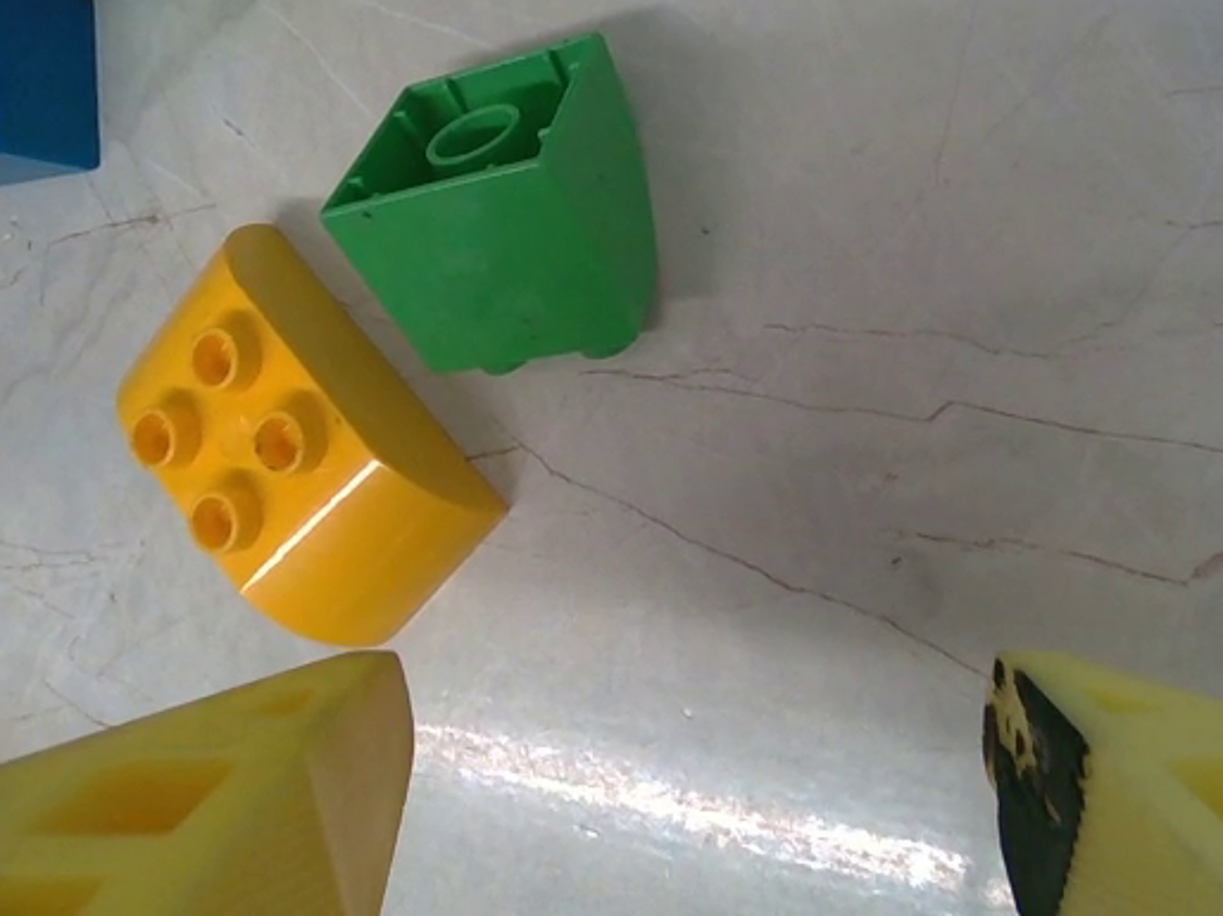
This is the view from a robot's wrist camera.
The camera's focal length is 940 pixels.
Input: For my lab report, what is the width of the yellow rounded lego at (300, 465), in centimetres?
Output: 3.6 cm
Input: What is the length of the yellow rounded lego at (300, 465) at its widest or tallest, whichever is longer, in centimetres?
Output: 5.8 cm
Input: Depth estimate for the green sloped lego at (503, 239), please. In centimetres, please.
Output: 11.0 cm
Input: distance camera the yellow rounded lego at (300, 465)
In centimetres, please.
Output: 12.5 cm
